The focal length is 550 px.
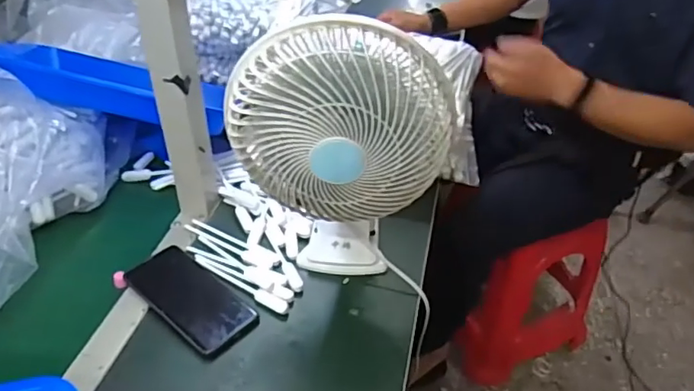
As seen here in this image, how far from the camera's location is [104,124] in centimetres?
83.5

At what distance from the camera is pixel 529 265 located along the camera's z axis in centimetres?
118.7

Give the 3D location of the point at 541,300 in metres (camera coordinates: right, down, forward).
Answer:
(0.542, 0.291, 1.516)

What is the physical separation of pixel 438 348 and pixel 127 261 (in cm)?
76.4

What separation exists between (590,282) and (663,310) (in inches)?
13.19

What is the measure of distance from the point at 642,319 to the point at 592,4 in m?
0.874

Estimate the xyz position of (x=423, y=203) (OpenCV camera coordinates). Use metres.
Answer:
(0.107, 0.011, 0.763)

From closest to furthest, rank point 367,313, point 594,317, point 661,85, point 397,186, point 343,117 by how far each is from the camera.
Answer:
point 343,117, point 397,186, point 367,313, point 661,85, point 594,317

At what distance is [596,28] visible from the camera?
3.072ft

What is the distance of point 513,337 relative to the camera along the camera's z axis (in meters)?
1.291

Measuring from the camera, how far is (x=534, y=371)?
1339mm

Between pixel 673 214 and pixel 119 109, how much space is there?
5.379 feet

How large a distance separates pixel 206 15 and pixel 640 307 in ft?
4.437

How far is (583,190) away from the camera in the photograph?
110.2 centimetres

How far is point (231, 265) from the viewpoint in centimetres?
66.1

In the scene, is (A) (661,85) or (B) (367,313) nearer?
(B) (367,313)

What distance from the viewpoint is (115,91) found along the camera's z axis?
850 millimetres

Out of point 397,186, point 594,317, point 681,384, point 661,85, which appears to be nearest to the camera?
point 397,186

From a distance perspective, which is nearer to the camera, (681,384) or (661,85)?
(661,85)

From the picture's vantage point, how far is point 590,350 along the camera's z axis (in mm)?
1370

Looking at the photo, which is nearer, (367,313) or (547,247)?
(367,313)

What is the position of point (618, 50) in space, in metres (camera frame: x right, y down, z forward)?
(0.450, -0.241, 0.906)

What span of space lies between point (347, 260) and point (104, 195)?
35.7cm
